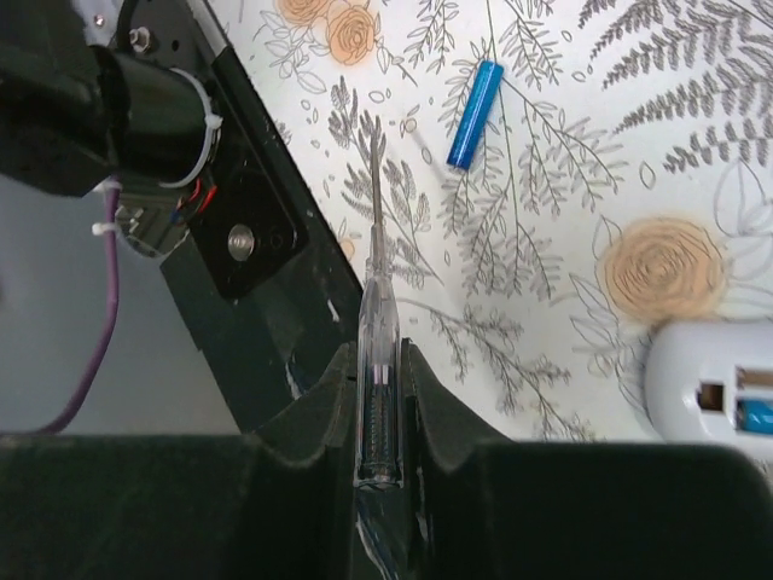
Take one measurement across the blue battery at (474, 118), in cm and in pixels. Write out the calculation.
True size ≈ 4.3 cm
Edge pixels: (458, 166), (493, 63)
Size in the image = √((493 - 458)² + (166 - 63)²) = 109 px
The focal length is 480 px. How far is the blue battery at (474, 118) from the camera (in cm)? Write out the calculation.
Depth = focal length · true size / size in the image = 480 · 4.3 / 109 = 18.9 cm
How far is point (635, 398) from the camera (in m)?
0.18
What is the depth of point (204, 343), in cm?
29.8
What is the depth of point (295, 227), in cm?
25.1
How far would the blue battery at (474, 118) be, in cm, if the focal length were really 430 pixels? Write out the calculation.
Depth = focal length · true size / size in the image = 430 · 4.3 / 109 = 17.0 cm
